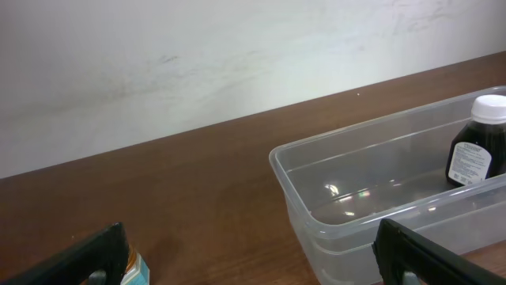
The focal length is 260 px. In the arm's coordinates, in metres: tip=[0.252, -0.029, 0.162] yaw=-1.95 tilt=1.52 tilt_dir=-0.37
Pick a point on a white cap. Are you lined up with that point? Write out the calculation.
White cap: at (489, 106)
Where the gripper would land, going straight down: below the picture
Offset right in the picture ~ 0.232 m
Offset up in the picture ~ 0.177 m
Picture right, in the arm's axes = (cos(yaw), sin(yaw)) = (cos(-1.95), sin(-1.95)) = (-0.370, -0.929)
Picture up, in the arm's axes = (-sin(yaw), cos(yaw)) = (0.929, -0.370)
Move = offset right * picture right + offset up * picture up = 0.232 * (-0.370, -0.929) + 0.177 * (0.929, -0.370) = (0.079, -0.281) m
New position = tip + move = (0.252, -0.029) + (0.079, -0.281) = (0.331, -0.310) m
Length of the move = sqrt(0.079**2 + (-0.281)**2) = 0.292 m
Lined up (within 0.02 m)? 0.292 >= 0.02, so no
